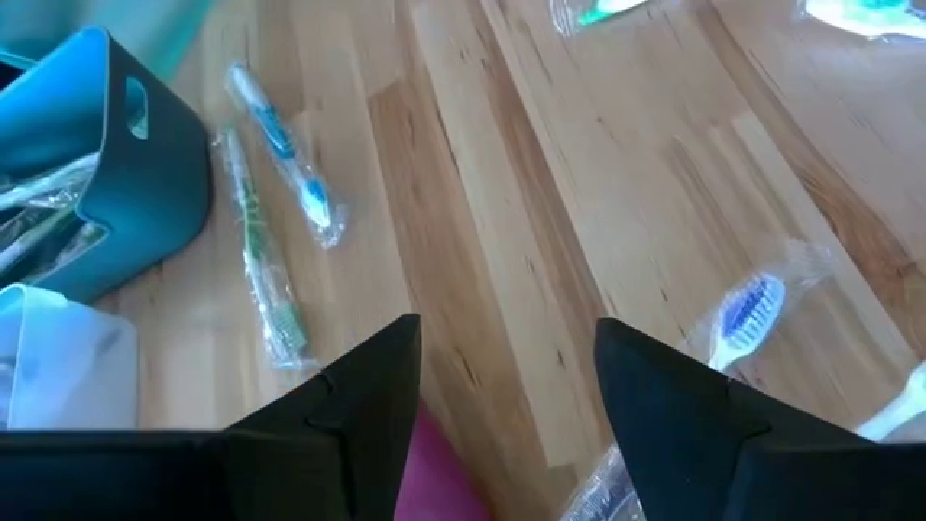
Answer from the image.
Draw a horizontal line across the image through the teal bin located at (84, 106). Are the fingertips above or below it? below
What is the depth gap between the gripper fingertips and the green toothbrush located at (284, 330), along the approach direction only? 12.9cm
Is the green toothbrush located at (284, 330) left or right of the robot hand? left
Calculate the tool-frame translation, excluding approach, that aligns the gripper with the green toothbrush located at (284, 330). 10.9cm to the left, then 6.5cm down
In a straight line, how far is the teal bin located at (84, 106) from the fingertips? 39.0cm
